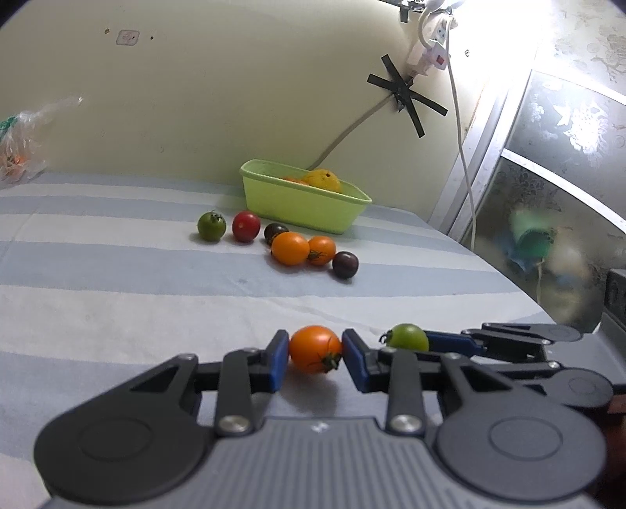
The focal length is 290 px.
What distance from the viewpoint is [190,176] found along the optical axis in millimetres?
427

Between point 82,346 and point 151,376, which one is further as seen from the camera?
point 82,346

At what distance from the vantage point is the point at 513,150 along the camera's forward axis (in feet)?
1.855

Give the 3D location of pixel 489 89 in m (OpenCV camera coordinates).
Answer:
(0.441, -0.464, 0.553)

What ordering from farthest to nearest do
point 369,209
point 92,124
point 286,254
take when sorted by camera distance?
point 369,209 > point 92,124 > point 286,254

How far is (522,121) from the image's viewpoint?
529 millimetres

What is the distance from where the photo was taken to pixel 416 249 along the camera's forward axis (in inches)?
16.92

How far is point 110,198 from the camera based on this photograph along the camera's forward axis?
0.913 feet

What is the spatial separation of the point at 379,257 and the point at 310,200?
110 mm

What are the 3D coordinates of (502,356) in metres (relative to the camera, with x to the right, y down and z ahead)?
(0.134, 0.064, 0.175)

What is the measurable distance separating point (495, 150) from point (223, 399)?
78.9cm

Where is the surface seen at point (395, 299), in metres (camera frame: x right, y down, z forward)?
(0.074, 0.030, 0.277)

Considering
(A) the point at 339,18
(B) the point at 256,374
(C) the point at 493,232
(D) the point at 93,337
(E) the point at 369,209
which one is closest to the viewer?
(B) the point at 256,374

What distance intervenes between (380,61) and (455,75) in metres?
0.222

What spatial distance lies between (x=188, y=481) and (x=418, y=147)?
68.3 centimetres

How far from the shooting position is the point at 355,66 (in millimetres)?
429

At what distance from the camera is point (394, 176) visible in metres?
0.613

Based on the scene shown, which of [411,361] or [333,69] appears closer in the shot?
[411,361]

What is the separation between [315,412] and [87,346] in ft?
0.444

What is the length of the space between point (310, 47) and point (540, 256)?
0.648 metres

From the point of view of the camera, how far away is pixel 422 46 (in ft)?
1.335

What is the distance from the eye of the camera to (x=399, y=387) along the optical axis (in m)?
0.076

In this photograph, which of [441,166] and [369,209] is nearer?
[369,209]
